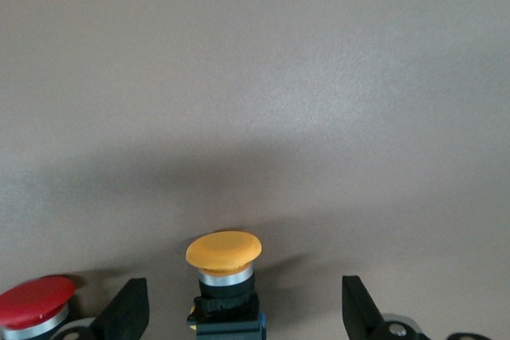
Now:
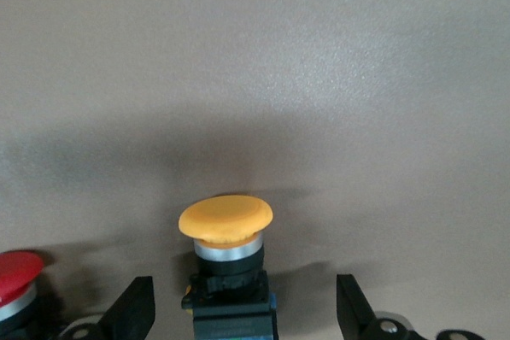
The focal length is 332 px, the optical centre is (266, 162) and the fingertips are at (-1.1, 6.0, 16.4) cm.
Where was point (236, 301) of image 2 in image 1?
[231, 319]
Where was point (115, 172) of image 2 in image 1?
[135, 202]
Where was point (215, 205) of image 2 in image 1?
[215, 240]
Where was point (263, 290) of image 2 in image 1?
[254, 311]
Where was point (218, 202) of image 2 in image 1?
[217, 238]
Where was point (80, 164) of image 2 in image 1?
[105, 195]
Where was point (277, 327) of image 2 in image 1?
out of view
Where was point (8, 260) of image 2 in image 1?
[46, 283]
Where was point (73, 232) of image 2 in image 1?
[98, 260]
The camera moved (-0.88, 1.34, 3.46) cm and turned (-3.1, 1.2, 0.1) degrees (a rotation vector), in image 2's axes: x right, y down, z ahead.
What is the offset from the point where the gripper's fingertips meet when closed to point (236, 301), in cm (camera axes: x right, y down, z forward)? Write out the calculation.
Match in image 1: (231, 319)
Lens distortion: small
Without the rotation = (231, 319) rotated by (3.1, -1.2, -0.1) degrees = (225, 298)
Shift in x = 225 − 236 = -11 px
Pixels from centre = 225 − 266 = -41 px
Depth = (focal length × move right − pixels from centre × move ahead) / shift = (332 × (-0.88) − (-41) × 3.46) / (-11) = (-292.16 − (-141.86)) / (-11) = -150.3 / (-11) = 13.7 cm
Right of the camera = (x − centre x) × depth / focal length = (236 − 266) × 13.7 / 332 = -1.2 cm
Down from the camera = (y − centre y) × depth / focal length = (301 − 162) × 13.7 / 332 = 5.7 cm
From the fingertips = (right, down, depth) − fingertips = (-1.2, 5.7, 13.7) − (-1.1, 6.0, 16.4) = (-0.1, -0.3, -2.7) cm
If I closed now, would that point be between the fingertips? maybe
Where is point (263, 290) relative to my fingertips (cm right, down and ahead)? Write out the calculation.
Match in image 1: (254, 311)
Lens distortion: small
Without the rotation = (254, 311) rotated by (3.1, -1.2, -0.1) degrees = (248, 290)
Shift in x = 248 − 263 = -15 px
Pixels from centre = 248 − 266 = -18 px
Depth = (focal length × move right − pixels from centre × move ahead) / shift = (332 × (-0.88) − (-18) × 3.46) / (-15) = (-292.16 − (-62.28)) / (-15) = -229.88 / (-15) = 15.3 cm
Right of the camera = (x − centre x) × depth / focal length = (263 − 266) × 15.3 / 332 = -0.1 cm
Down from the camera = (y − centre y) × depth / focal length = (290 − 162) × 15.3 / 332 = 5.9 cm
From the fingertips = (right, down, depth) − fingertips = (-0.1, 5.9, 15.3) − (-1.1, 6.0, 16.4) = (1.0, -0.1, -1.1) cm
If I closed now, would that point be between the fingertips? yes
